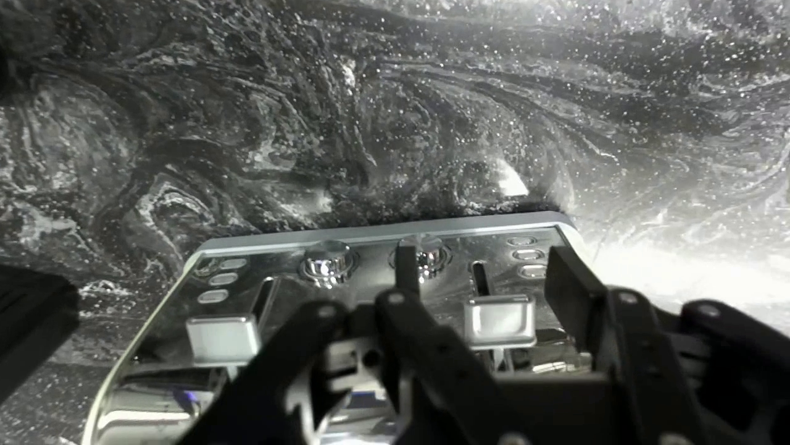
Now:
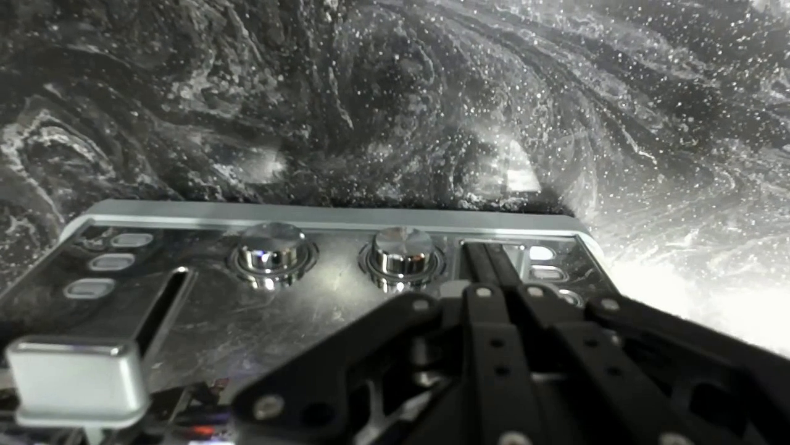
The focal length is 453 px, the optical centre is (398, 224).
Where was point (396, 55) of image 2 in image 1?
[401, 110]
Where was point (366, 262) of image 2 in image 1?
[394, 261]
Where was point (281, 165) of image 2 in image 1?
[329, 199]
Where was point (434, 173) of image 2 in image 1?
[441, 190]
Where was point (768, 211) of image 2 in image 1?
[725, 186]
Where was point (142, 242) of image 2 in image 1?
[240, 264]
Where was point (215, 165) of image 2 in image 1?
[281, 205]
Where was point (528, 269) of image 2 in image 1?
[514, 253]
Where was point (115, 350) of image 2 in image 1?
[243, 318]
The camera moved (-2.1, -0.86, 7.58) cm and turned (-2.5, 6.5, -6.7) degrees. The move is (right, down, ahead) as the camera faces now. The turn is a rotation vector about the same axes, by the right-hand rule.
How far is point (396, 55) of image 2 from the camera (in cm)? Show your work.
Same point in image 1: (401, 110)
Lens distortion: small
Corrected for the turn = (401, 110) rotated by (2.5, -6.5, 6.7) degrees = (364, 86)
Parallax in x = 364 - 396 = -32 px
Pixels from centre = 364 - 398 = -34 px
Depth = (focal length * move right - pixels from centre * move ahead) / parallax = (453 * (-2.1) - (-34) * 7.58) / (-32) = (-951.3 - (-257.72)) / (-32) = -693.58 / (-32) = 21.7 cm
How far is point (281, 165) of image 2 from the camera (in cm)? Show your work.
Same point in image 1: (329, 199)
Lens distortion: small
Corrected for the turn = (329, 199) rotated by (2.5, -6.5, 6.7) degrees = (280, 167)
Parallax in y = 167 - 165 = 2 px, too small to triangulate
Depth by eye ≈ 23.2 cm
